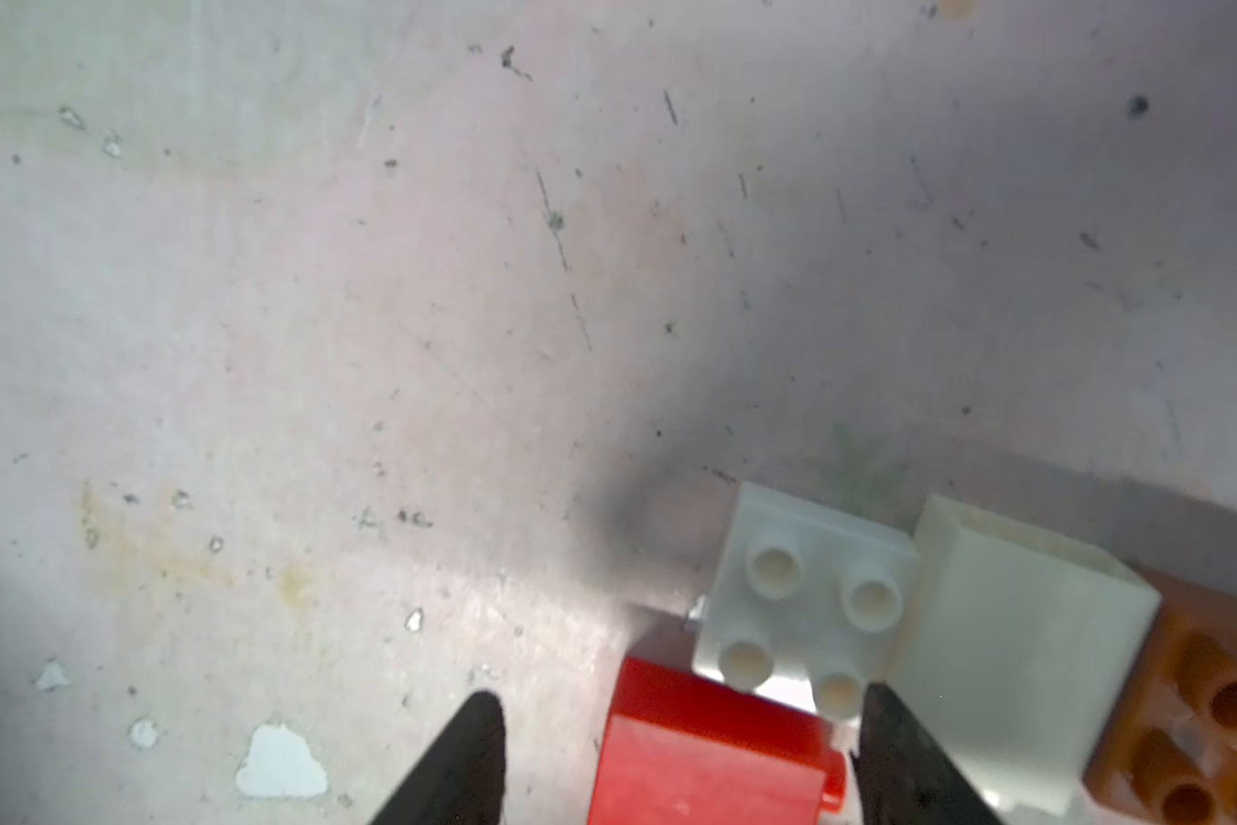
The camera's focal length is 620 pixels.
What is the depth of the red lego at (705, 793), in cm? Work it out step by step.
Physical size: about 3.8 cm
Edge pixels: (598, 764), (816, 824)
Size in pixels = sqrt((816 - 598)^2 + (824 - 764)^2) = 226 px
Depth = focal length * physical size / size in pixels = 620 * 3.8 / 226 = 10.4 cm
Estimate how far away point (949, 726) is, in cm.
10.1
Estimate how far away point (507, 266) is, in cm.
11.1
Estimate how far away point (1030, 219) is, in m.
0.101
